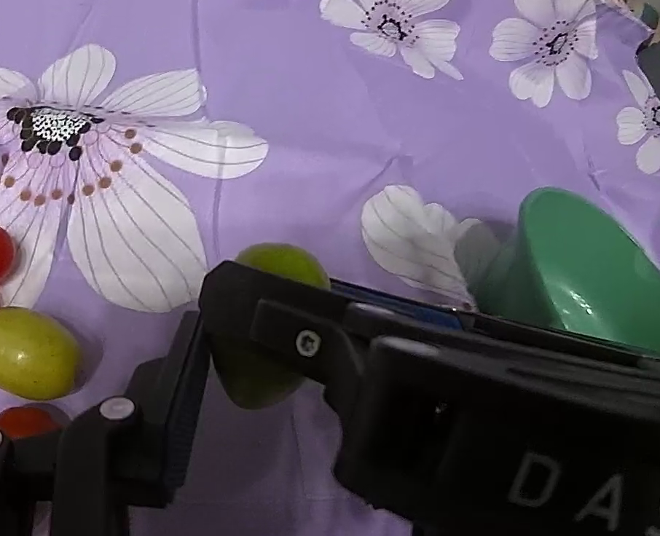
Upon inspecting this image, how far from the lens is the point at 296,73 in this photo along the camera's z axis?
0.352 m

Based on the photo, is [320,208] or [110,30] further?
[110,30]

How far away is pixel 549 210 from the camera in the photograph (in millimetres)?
281

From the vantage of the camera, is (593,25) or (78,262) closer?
(78,262)

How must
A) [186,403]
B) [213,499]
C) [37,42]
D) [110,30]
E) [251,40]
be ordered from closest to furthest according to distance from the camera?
[186,403] < [213,499] < [37,42] < [110,30] < [251,40]

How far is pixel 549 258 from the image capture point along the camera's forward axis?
1.024 ft

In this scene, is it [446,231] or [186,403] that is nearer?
[186,403]

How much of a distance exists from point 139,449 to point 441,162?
0.352 m

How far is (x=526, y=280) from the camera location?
20.4 centimetres

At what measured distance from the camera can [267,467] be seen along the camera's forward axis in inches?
6.58

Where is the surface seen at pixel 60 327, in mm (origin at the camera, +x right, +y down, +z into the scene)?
(-96, 24, 140)

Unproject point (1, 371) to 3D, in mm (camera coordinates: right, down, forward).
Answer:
(-106, 38, 116)

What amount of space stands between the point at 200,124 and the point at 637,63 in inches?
33.92

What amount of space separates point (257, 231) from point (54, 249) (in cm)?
10.6

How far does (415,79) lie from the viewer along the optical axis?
46.8 cm

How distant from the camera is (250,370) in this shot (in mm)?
101

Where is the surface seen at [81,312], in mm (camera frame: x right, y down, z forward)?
(-105, 21, 169)

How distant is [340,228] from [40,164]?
0.163m

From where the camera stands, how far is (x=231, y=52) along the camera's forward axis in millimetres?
338

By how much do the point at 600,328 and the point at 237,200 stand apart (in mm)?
298

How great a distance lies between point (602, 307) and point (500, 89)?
441 millimetres

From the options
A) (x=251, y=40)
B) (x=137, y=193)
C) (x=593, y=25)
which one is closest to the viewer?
(x=137, y=193)

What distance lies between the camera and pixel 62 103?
215mm
